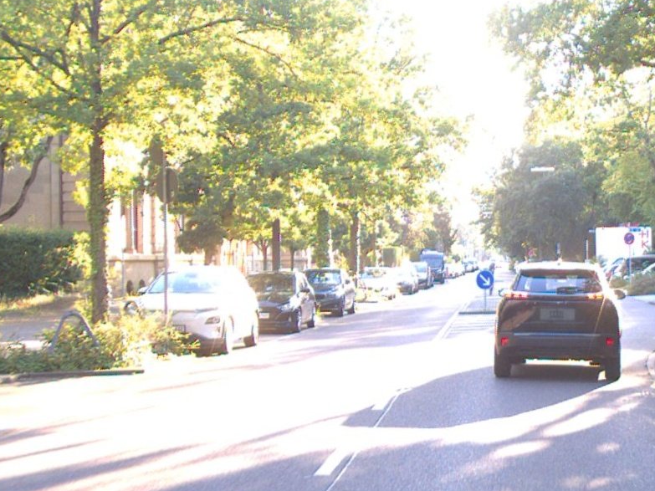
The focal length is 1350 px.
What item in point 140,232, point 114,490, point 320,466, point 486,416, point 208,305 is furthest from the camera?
point 140,232

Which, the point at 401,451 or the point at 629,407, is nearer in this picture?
the point at 401,451

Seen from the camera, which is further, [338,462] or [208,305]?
[208,305]

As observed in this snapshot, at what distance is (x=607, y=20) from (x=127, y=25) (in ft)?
38.7

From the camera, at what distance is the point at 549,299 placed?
17.6 meters

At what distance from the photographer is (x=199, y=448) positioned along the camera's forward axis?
11.8m

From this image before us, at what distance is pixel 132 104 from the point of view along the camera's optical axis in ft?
68.2

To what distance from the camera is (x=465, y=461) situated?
10.5m

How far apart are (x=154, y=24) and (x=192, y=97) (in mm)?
1423

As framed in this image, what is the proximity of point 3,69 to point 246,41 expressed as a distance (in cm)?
424

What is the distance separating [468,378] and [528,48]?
13235 mm

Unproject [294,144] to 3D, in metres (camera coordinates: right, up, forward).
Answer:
(-0.87, 2.62, 37.13)

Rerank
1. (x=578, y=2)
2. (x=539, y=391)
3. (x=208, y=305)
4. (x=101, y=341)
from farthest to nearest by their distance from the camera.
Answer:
(x=578, y=2) > (x=208, y=305) > (x=101, y=341) > (x=539, y=391)

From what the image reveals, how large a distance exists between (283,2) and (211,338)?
7259 mm

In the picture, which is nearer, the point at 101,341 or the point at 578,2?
the point at 101,341

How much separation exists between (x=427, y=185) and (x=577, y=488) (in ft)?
158

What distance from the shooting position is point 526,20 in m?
30.4

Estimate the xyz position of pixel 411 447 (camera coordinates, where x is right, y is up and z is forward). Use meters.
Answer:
(0.70, -1.61, 11.34)

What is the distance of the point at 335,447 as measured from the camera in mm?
11473

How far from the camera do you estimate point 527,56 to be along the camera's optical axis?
96.6 ft

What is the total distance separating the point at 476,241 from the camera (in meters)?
42.3

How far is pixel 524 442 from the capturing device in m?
11.6

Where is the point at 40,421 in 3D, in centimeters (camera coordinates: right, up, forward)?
(-293, -174, 1454)
